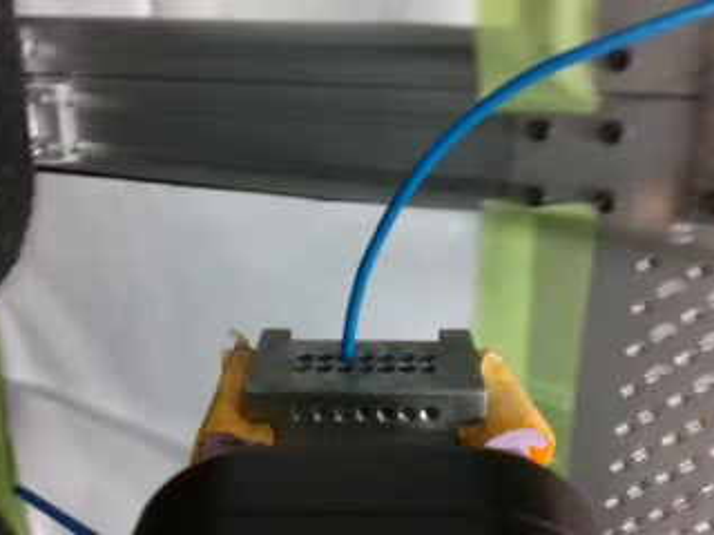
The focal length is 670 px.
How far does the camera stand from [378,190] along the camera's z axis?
0.343m

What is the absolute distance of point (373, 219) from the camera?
13.58 inches

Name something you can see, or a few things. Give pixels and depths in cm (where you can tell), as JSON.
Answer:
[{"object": "white sheet", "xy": [213, 268], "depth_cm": 40.1}, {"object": "connector", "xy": [364, 373]}]

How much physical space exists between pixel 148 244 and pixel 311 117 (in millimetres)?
141

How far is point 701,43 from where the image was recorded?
0.866 ft

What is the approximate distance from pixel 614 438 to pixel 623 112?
0.149 meters

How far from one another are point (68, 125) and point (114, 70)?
5.5 cm

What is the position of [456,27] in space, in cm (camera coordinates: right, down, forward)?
(4.4, -10.5, 30.0)

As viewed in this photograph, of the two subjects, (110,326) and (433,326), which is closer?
(433,326)

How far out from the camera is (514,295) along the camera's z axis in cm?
32.1

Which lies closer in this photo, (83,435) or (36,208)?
(36,208)

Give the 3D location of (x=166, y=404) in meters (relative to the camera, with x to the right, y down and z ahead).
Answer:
(-0.130, 0.094, 0.456)

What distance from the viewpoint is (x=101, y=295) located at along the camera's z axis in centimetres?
45.4

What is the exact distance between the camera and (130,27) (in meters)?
0.387

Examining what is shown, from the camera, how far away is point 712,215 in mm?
274

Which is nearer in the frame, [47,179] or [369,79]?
[369,79]

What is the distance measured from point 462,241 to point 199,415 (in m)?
0.224

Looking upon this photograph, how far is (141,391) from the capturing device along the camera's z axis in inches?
18.26
